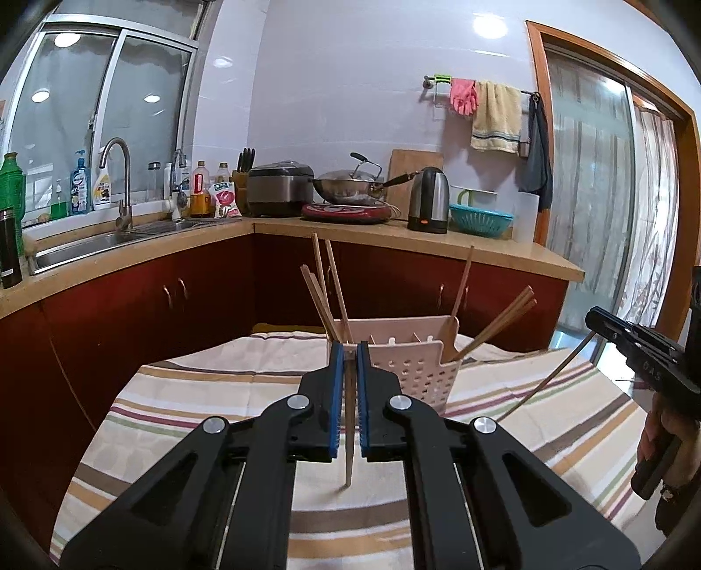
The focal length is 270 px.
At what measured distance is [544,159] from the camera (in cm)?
87.0

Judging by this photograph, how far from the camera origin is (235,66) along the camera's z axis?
1.157 m

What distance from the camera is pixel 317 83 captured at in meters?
1.221

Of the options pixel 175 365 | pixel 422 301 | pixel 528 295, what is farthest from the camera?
pixel 422 301

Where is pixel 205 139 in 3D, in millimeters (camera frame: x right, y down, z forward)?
(-796, -790, 1173)

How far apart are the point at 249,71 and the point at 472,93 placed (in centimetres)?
137.5

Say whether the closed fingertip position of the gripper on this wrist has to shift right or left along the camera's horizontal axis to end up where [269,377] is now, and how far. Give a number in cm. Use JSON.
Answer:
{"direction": "left", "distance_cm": 14.0}

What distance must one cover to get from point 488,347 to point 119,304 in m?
0.927

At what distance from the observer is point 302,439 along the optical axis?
63mm

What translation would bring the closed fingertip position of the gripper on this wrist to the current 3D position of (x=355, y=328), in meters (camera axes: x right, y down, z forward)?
(0.007, 0.023, 0.217)

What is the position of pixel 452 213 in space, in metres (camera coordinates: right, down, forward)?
(0.406, -0.281, 1.001)

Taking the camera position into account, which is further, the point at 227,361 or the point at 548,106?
the point at 548,106

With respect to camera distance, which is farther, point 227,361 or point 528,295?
point 227,361

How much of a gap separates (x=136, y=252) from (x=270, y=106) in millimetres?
1336

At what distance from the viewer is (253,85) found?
53.21 inches

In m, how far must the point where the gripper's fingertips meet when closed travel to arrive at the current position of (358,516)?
0.229

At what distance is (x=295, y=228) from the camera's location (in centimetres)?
87.7

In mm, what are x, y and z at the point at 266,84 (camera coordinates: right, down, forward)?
(-538, -1275, 1322)

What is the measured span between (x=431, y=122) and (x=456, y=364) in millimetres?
1203

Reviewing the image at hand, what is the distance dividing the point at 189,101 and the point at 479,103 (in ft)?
4.911

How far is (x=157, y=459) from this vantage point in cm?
22.4

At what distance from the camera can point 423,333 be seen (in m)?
0.370

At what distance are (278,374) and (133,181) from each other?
1.259 m

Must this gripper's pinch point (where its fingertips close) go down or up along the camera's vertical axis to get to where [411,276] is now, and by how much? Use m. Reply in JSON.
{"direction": "up", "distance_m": 0.057}

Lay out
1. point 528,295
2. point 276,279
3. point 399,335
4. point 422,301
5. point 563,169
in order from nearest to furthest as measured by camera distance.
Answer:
1. point 528,295
2. point 399,335
3. point 422,301
4. point 276,279
5. point 563,169

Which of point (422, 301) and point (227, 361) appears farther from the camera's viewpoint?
point (422, 301)

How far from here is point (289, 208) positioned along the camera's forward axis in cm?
106.2
